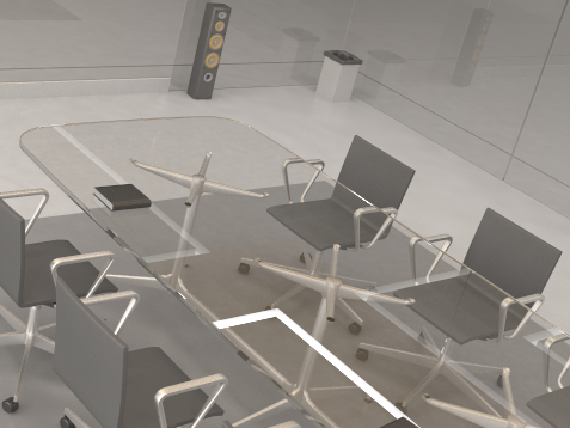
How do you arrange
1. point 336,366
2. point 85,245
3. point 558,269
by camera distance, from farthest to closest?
point 558,269
point 85,245
point 336,366

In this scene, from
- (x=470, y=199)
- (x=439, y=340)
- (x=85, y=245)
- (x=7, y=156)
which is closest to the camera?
(x=439, y=340)

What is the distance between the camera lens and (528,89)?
7500 millimetres

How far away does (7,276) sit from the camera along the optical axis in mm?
3955

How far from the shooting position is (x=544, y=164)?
748cm

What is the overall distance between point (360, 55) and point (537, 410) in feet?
17.7

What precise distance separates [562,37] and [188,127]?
3.22 metres

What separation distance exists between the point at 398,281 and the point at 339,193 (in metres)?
0.78

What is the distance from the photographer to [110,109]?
7167mm

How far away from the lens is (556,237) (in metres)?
7.03

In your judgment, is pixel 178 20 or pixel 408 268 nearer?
pixel 408 268

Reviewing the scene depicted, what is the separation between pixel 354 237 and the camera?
4.51 metres

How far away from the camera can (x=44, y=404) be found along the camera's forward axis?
163 inches

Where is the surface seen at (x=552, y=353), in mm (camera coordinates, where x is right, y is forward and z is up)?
(984, 4018, -512)

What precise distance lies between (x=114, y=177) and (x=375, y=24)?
14.7 ft

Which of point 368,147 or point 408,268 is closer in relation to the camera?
point 408,268

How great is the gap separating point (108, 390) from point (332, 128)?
4.79 metres

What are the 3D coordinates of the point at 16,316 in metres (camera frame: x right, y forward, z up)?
(-1.19, 4.64, -0.45)

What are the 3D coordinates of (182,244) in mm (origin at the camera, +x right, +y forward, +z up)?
(-395, 4061, -117)

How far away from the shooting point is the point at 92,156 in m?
4.60

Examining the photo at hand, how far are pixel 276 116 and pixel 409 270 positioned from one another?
3.67 meters

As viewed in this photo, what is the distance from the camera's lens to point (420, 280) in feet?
14.1

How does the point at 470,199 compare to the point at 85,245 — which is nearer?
the point at 85,245
